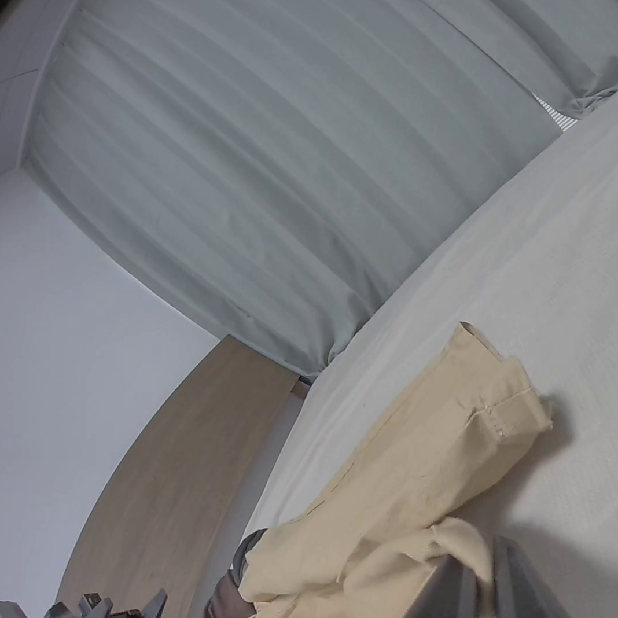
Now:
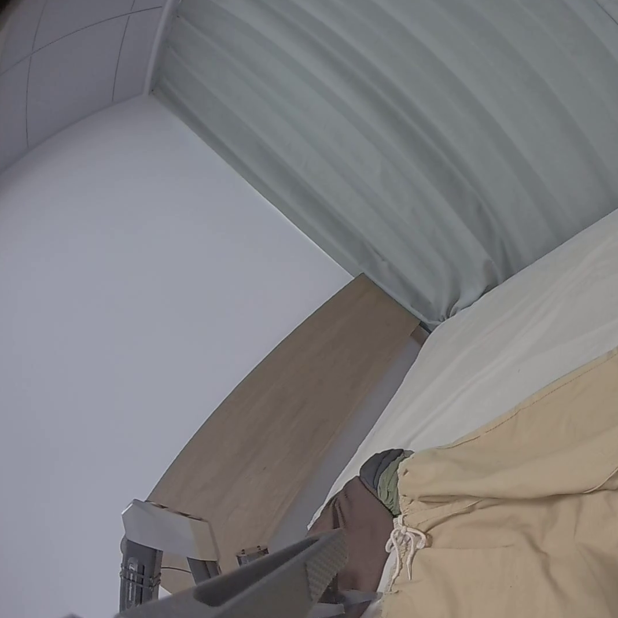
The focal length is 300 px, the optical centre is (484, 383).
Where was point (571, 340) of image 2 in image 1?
[413, 352]
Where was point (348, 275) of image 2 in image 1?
[214, 339]
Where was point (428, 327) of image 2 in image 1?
[308, 380]
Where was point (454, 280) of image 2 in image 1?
[324, 323]
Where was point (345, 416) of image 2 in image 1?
[228, 499]
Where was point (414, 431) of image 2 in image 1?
[280, 503]
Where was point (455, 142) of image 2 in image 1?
[297, 173]
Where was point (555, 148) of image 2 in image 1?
[400, 161]
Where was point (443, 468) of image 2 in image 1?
[267, 552]
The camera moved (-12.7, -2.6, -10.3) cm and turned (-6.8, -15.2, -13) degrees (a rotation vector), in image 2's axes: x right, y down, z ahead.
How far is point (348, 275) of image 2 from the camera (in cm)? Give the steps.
In image 1: (214, 339)
Lens distortion: too large to triangulate
Estimated depth: about 142.5 cm
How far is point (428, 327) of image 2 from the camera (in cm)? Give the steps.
In image 1: (308, 380)
Lens distortion: too large to triangulate
Estimated depth: about 153.3 cm
